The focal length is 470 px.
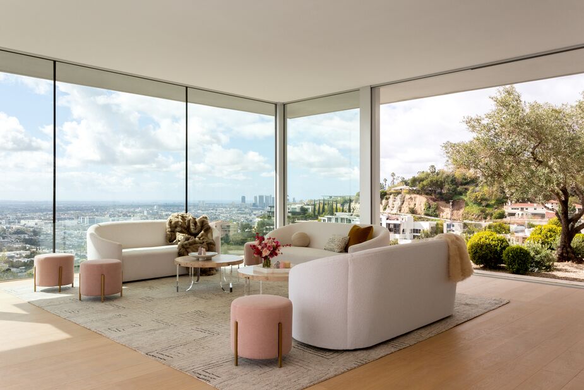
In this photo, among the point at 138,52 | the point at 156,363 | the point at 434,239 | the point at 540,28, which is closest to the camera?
the point at 156,363

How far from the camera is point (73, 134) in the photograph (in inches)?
283

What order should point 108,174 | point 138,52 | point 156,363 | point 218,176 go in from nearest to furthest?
point 156,363 → point 138,52 → point 108,174 → point 218,176

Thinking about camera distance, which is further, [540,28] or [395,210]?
[395,210]

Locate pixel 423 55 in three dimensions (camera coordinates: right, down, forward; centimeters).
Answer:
(177, -187, 638)

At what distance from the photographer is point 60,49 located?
20.7 feet

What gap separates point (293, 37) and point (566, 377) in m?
4.39

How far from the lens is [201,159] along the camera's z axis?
8844 mm

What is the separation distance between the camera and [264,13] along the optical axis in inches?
195

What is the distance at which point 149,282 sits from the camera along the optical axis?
6.56 metres

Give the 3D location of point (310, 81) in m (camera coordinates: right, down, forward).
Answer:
(0.32, -1.91, 7.95)

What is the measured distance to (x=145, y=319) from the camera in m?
4.64

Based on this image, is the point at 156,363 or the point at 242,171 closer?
the point at 156,363

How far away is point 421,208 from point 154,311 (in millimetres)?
6615

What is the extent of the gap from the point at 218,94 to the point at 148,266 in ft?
12.4

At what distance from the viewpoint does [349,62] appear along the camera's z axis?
6.76 m

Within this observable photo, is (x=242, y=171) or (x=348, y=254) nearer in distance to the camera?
(x=348, y=254)

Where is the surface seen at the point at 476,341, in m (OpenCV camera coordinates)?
(1.56, 1.24, 4.02)

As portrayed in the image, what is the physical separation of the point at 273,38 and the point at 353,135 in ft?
11.2

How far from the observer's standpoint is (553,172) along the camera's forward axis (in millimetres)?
7941

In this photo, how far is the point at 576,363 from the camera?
3.51 meters

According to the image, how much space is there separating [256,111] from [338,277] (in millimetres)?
6700

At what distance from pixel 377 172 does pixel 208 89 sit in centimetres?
347
